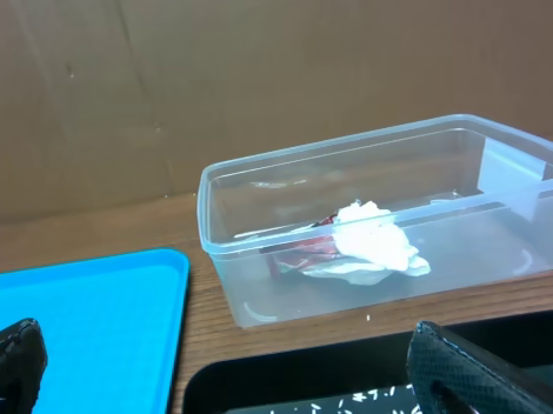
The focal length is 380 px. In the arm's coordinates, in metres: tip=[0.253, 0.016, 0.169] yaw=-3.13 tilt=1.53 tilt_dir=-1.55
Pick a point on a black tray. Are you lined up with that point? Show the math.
Black tray: pixel (548, 341)
Spot straight below the gripper: below the picture
Error right in the picture: about 0.185 m
Error up in the picture: about 0.115 m
Picture right, in the arm's axes = (cos(yaw), sin(yaw)) = (cos(-3.13), sin(-3.13)) = (-1.000, -0.012)
Picture up, in the arm's axes = (-sin(yaw), cos(yaw)) = (0.012, -1.000)
Move = error right * picture right + error up * picture up = 0.185 * (-1.000, -0.012) + 0.115 * (0.012, -1.000) = (-0.184, -0.117) m
Goal = tip + move = (0.253, 0.016) + (-0.184, -0.117) = (0.069, -0.101) m
Distance to move = sqrt((-0.184)^2 + (-0.117)^2) = 0.218 m
Lined up (within 0.02 m)? 0.218 >= 0.02, so no
